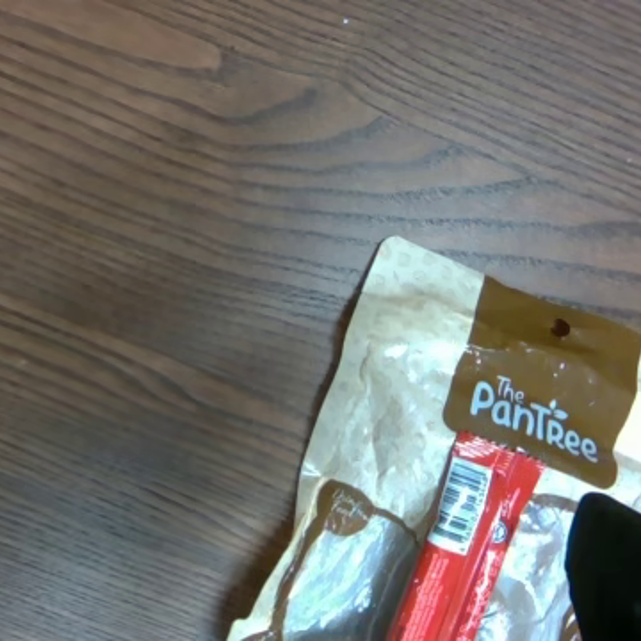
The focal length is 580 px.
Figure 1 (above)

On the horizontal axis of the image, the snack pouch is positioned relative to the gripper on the right.
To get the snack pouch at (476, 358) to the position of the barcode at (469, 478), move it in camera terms 0.2 inches to the left, 1.7 inches down and 0.4 inches back.
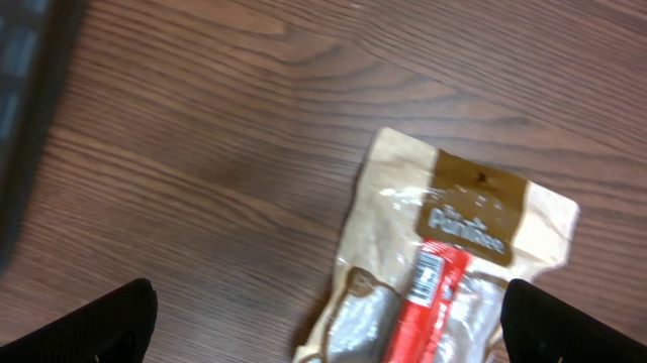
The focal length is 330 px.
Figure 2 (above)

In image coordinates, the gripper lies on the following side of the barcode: left.
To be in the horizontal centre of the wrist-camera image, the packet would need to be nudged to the left.
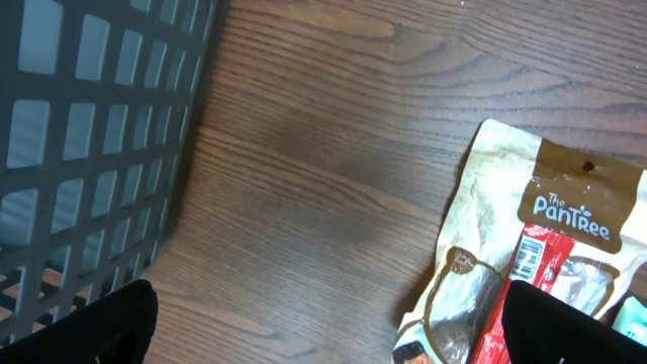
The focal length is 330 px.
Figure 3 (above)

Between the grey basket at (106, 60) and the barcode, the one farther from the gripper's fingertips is the barcode.
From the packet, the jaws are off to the left as seen in the photo.
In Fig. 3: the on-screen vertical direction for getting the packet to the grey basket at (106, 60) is up
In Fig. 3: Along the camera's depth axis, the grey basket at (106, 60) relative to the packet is closer.
